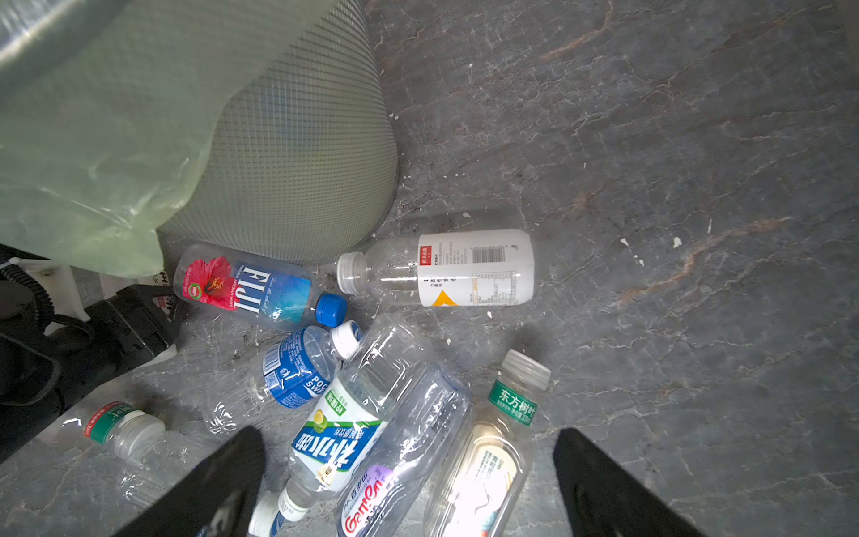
From the wrist camera, does the white cap near (x=532, y=372) show up left or right of the gripper?

Right, as far as I can tell.

How far away along the pointing direction is the white cap near (x=532, y=372) from the gripper fingertips, in cm?

Looks like 13.7 centimeters.

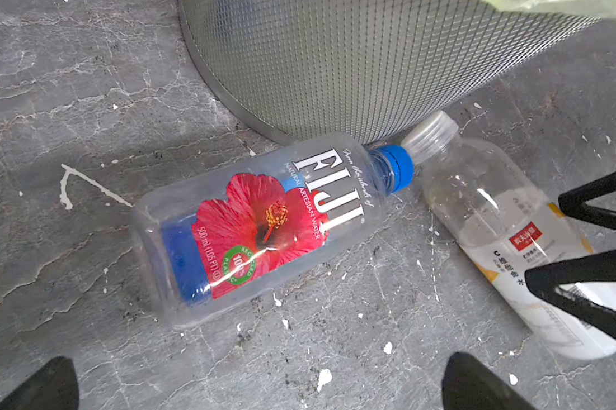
From the wrist camera, does the bottle near (x=510, y=228) show up left or right of the gripper?

Right, as far as I can tell.

How far away along the pointing direction is the red flower label near (x=253, y=232) from the gripper fingertips, in cm?

Looks like 7.9 centimeters.

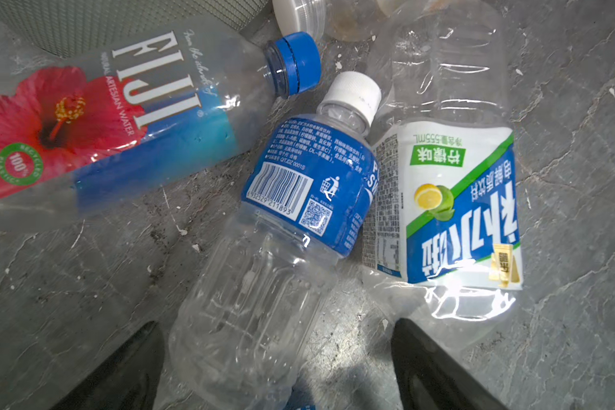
From the wrist camera, does the white cap near (x=356, y=91) show up left or right of the gripper?

Right, as far as I can tell.

How far away along the pointing direction is the white cap near (x=356, y=91) from the gripper fingertips, in cm?

Looks like 9.0 centimeters.

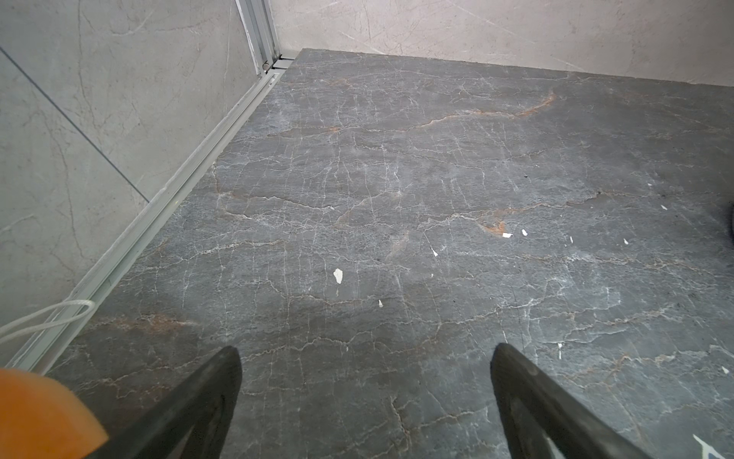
From the wrist camera, does the orange plush toy show up left or right of the gripper?

Left, as far as I can tell.

